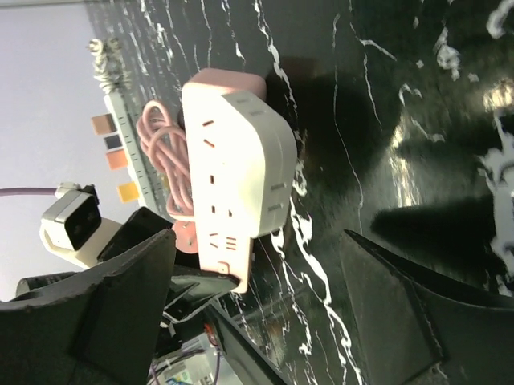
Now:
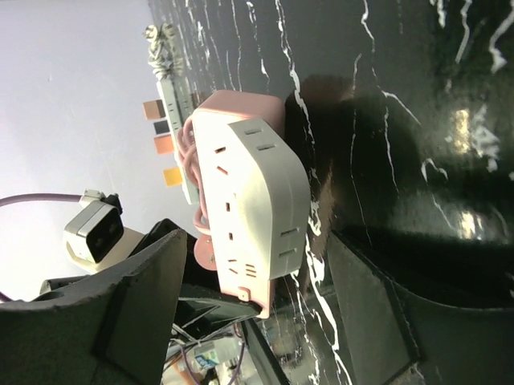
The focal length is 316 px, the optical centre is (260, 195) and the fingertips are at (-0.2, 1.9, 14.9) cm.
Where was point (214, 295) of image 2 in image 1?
[193, 272]
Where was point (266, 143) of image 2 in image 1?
[256, 109]
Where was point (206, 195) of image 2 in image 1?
[191, 170]
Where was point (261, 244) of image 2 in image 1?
[251, 201]
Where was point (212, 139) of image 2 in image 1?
[200, 113]
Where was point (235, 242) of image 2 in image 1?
[217, 215]
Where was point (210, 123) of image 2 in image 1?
[200, 97]
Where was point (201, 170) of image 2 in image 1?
[183, 147]
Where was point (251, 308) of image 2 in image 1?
[230, 281]
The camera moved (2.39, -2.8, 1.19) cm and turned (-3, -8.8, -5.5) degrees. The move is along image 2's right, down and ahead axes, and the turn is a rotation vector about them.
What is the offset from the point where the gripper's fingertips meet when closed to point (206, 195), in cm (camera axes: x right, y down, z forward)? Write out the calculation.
Match in image 1: (191, 170)
Lens distortion: small
With the camera's turn undone = (191, 170) rotated by (3, 8.8, 5.5) degrees = (244, 150)
Disparity in y = 150 − 195 = -45 px
Pixels from centre = 150 − 195 = -45 px
Depth = (focal length × move down − pixels from centre × move ahead) ÷ disparity = (316 × (-2.8) − (-45) × 1.19) ÷ (-45) = (-884.8 − (-53.55)) ÷ (-45) = -831.25 ÷ (-45) = 18.5 cm
Right of the camera = (x − centre x) × depth ÷ focal length = (206 − 260) × 18.5 ÷ 316 = -3.2 cm
Down from the camera = (y − centre y) × depth ÷ focal length = (195 − 195) × 18.5 ÷ 316 = 0.0 cm
From the fingertips = (right, down, depth) − fingertips = (-3.2, 0.0, 18.5) − (-0.2, 1.9, 14.9) = (-3.0, -1.9, 3.6) cm
Between the fingers? no
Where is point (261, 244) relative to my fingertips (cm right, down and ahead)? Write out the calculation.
Match in image 1: (251, 201)
Lens distortion: small
With the camera's turn undone = (251, 201) rotated by (3, 8.8, 5.5) degrees = (300, 186)
Disparity in y = 186 − 244 = -58 px
Pixels from centre = 186 − 195 = -9 px
Depth = (focal length × move down − pixels from centre × move ahead) ÷ disparity = (316 × (-2.8) − (-9) × 1.19) ÷ (-58) = (-884.8 − (-10.71)) ÷ (-58) = -874.09 ÷ (-58) = 15.1 cm
Right of the camera = (x − centre x) × depth ÷ focal length = (261 − 260) × 15.1 ÷ 316 = 0.0 cm
Down from the camera = (y − centre y) × depth ÷ focal length = (244 − 195) × 15.1 ÷ 316 = 2.3 cm
From the fingertips = (right, down, depth) − fingertips = (0.0, 2.3, 15.1) − (-0.2, 1.9, 14.9) = (0.2, 0.4, 0.2) cm
Between the fingers? yes
